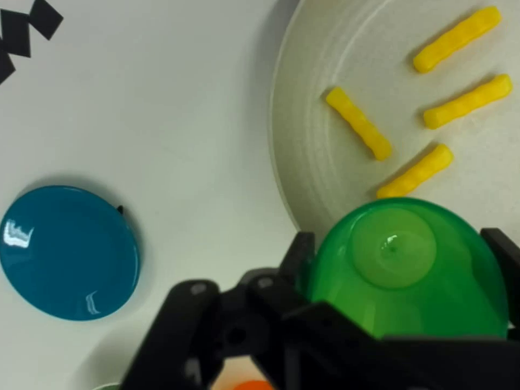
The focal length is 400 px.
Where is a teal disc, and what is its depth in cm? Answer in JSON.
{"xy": [69, 253], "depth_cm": 27.6}
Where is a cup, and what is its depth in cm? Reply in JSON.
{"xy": [394, 246], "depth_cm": 14.6}
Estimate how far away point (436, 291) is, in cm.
13.8
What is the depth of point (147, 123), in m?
0.260
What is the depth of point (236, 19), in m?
0.243
